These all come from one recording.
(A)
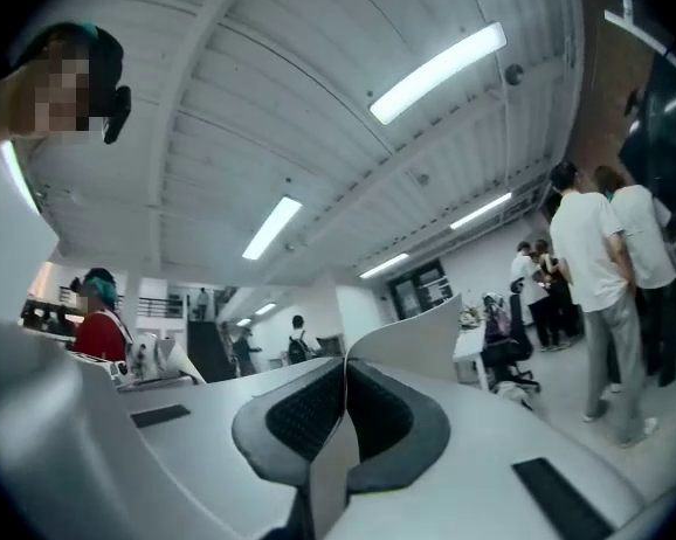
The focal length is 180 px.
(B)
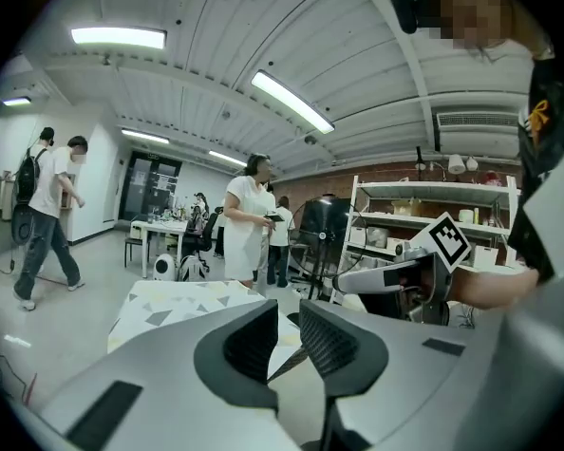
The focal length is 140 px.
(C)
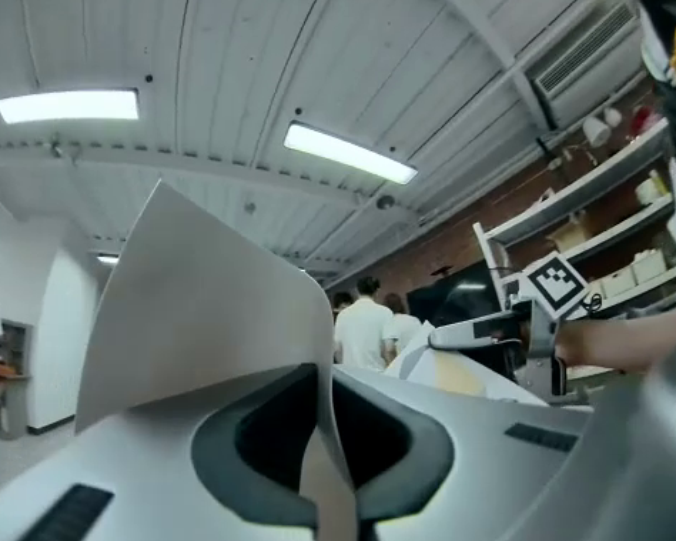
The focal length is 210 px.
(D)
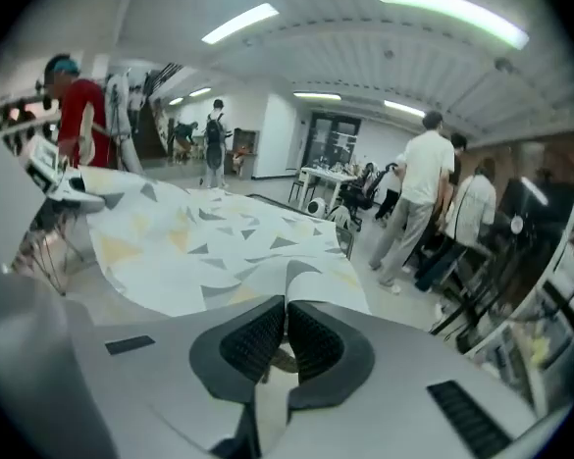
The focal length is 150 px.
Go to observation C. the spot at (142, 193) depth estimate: 185 cm
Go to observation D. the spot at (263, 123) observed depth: 323 cm
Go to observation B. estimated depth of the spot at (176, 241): 343 cm
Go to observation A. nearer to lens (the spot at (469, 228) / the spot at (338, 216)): The spot at (338, 216)
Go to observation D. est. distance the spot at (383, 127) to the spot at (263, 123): 371 cm
